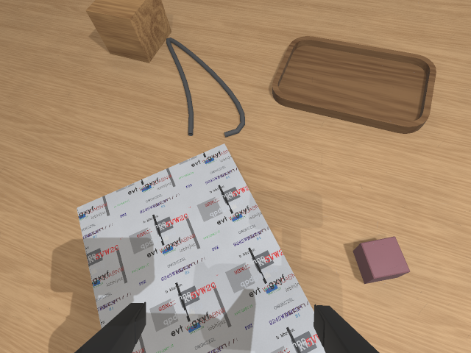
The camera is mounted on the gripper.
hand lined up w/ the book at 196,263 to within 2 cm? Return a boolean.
False
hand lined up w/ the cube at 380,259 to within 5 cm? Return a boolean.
False
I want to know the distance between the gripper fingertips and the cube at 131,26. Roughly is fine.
~35 cm.
